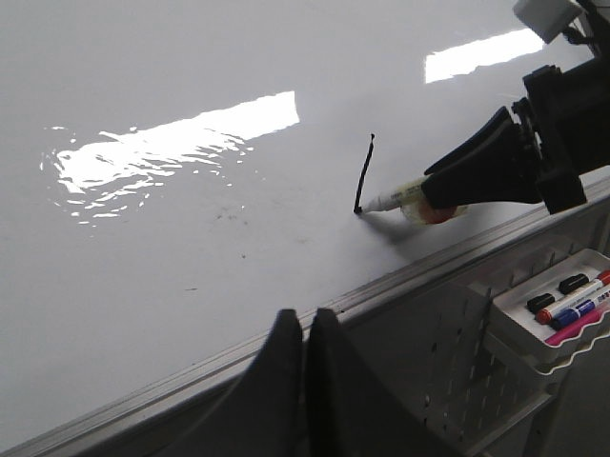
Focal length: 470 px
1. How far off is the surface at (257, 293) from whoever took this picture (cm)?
32.1
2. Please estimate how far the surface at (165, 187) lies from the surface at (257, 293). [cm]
9.7
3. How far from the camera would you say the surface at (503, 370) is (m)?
0.668
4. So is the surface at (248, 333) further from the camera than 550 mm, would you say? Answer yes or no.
No
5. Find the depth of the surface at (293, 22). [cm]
41.1
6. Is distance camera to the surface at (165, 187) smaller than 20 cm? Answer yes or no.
No
